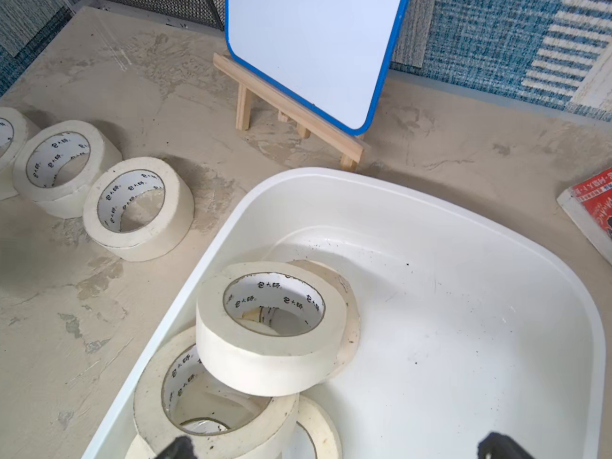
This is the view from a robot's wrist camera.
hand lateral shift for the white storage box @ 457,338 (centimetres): 12.1 to the right
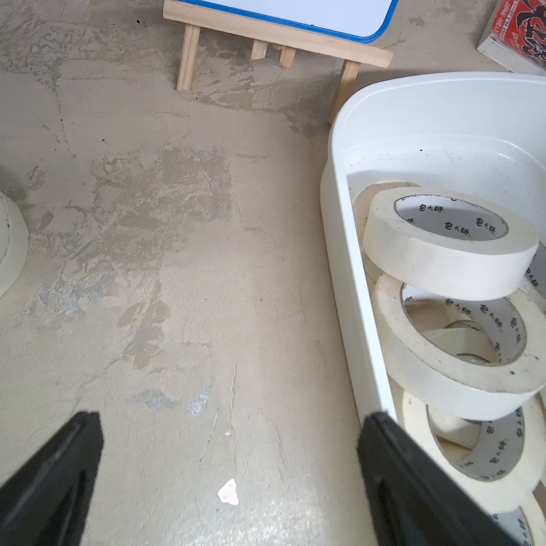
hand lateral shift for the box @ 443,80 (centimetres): 19.1 to the right
